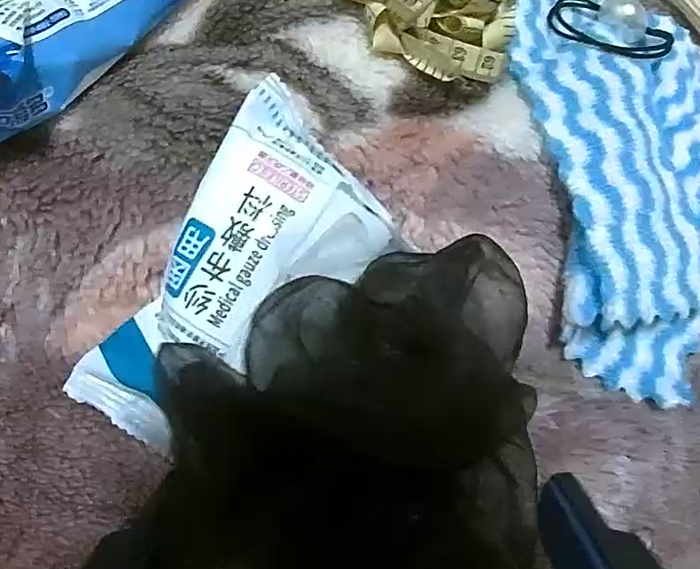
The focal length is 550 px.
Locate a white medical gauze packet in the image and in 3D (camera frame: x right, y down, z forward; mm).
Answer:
(247, 245), at (-25, -10, 130)

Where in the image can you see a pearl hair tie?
[619, 14]

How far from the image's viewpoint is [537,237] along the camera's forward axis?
171mm

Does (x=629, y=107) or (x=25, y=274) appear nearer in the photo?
(x=25, y=274)

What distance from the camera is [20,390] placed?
0.468 ft

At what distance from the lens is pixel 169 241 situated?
154 millimetres

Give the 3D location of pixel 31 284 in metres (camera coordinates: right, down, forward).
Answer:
(-0.099, -0.002, 0.150)

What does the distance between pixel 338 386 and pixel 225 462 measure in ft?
0.084

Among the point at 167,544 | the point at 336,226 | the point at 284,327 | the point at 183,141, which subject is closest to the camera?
the point at 167,544

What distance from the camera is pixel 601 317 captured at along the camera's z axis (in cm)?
15.8

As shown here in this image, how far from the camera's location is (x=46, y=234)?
5.93 inches

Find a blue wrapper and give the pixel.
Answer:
(26,32)

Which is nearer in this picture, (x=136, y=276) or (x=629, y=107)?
(x=136, y=276)

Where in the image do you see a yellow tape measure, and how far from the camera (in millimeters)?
[424, 5], 159 millimeters

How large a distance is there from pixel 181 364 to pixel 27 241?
9.0 centimetres

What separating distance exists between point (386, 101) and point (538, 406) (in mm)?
108

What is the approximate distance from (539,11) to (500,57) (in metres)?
0.067

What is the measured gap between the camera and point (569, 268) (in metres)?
0.163

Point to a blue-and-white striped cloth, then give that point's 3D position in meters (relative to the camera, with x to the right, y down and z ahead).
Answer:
(646, 165), at (0.101, -0.044, 0.167)

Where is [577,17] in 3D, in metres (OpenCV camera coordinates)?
(0.097, -0.120, 0.206)

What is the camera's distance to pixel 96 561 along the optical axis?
0.257 feet

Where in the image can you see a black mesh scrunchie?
[353,457]

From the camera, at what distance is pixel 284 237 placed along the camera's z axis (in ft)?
0.430
